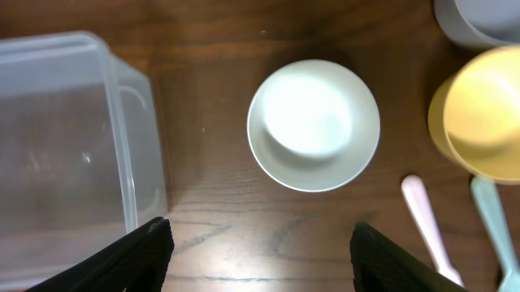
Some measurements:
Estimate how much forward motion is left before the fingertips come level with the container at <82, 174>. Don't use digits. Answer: nineteen centimetres
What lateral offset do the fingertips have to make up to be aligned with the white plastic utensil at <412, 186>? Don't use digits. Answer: right: sixteen centimetres
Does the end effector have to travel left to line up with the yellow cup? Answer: no
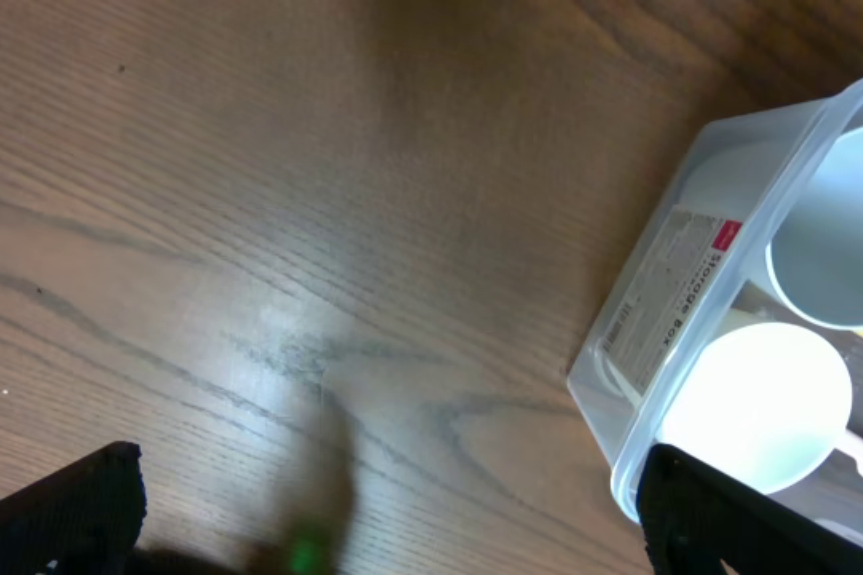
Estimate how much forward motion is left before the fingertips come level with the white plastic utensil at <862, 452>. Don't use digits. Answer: sixteen centimetres
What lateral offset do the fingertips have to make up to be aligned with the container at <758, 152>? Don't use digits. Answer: right: fifteen centimetres
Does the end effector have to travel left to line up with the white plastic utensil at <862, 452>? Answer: no
